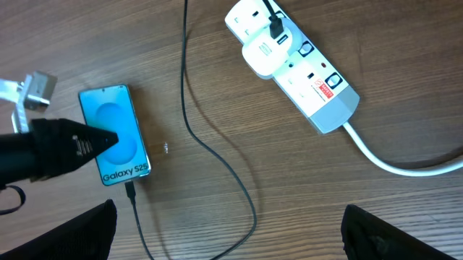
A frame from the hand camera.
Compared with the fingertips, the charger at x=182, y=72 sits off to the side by 72 mm left.
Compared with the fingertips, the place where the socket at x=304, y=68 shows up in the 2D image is higher.
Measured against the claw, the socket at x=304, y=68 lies right.
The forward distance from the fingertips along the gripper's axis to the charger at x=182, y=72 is 284 mm.
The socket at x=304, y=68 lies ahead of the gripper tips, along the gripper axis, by 230 mm.
